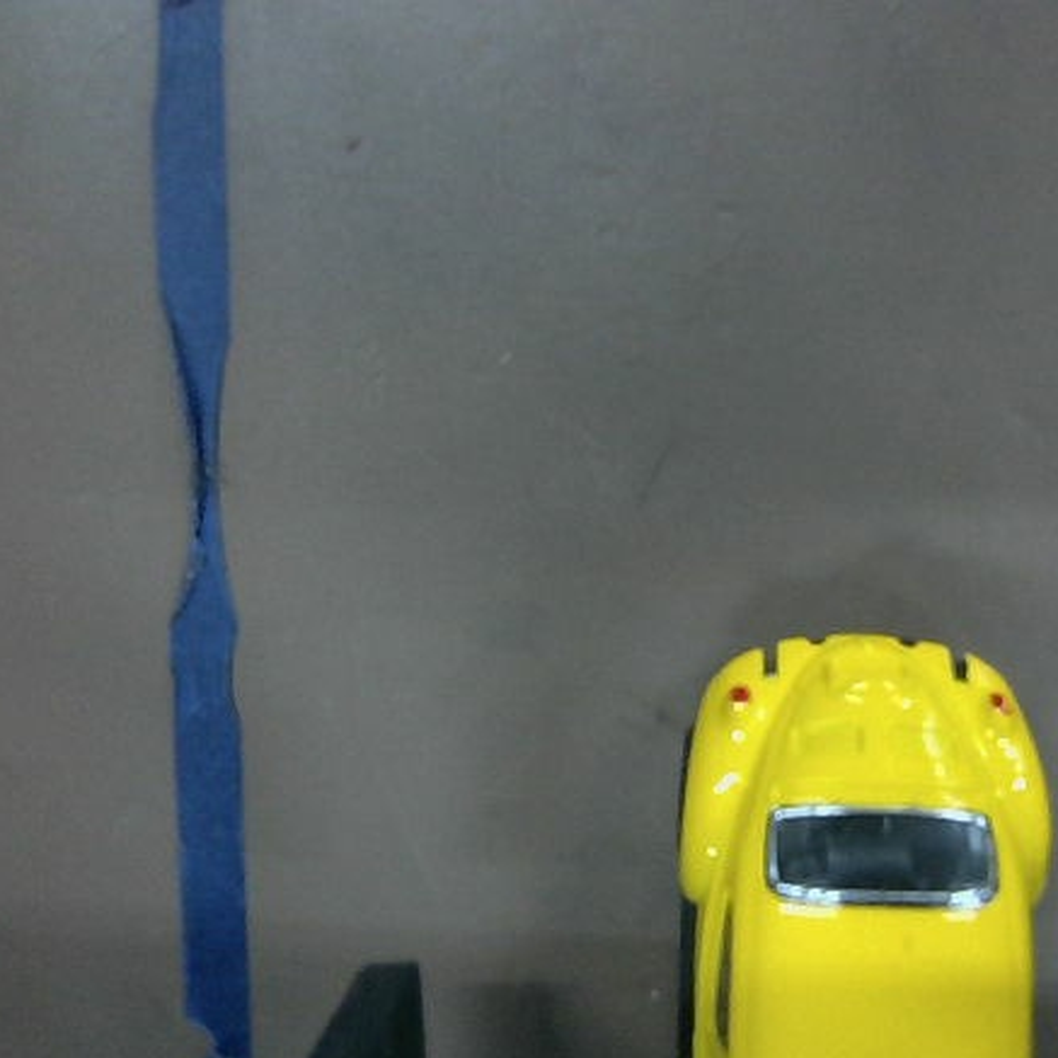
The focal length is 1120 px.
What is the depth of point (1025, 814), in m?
0.135
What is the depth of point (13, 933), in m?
0.169
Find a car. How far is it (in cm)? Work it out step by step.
Position in the image: (867, 829)
Edges: (682, 895), (1033, 904)
Size in pixels = √((1033 − 682)² + (904 − 895)²) = 351 px
Actual size ≈ 4.2 cm
Distance = focal length × actual size / size in pixels = 1120 × 4.2 / 351 = 13.4 cm
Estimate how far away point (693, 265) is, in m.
0.151
